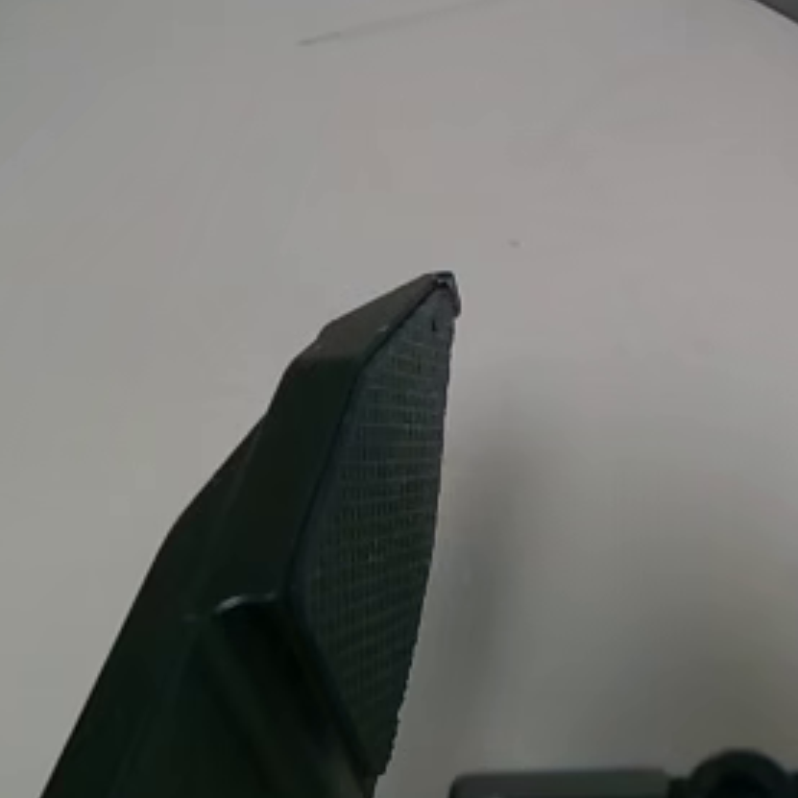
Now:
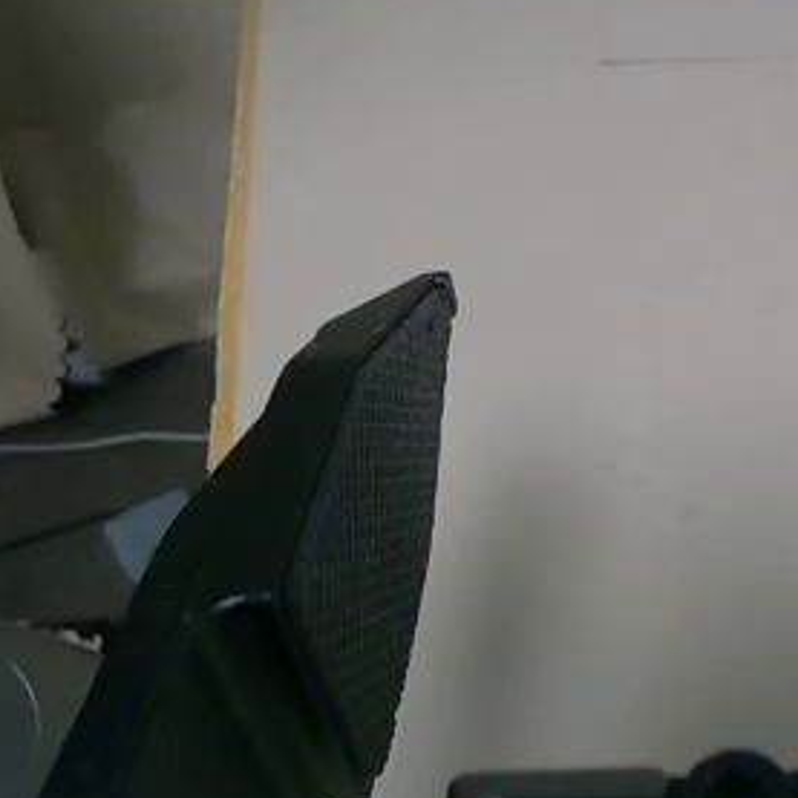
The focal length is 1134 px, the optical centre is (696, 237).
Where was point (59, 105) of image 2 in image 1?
out of view
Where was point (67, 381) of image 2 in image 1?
out of view
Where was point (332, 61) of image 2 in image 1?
[1, 95]
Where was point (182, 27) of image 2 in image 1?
out of view
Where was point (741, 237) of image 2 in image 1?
[462, 184]
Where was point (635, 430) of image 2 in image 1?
hidden
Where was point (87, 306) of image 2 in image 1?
out of view
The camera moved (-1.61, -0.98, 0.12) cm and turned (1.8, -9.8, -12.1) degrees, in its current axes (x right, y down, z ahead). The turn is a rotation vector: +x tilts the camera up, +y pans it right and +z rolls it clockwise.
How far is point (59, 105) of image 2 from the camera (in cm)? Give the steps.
Match in image 1: out of view, so can't triangulate
Depth ≈ 112.9 cm
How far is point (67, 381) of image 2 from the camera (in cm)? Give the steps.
Match in image 1: out of view, so can't triangulate
Depth ≈ 116.7 cm
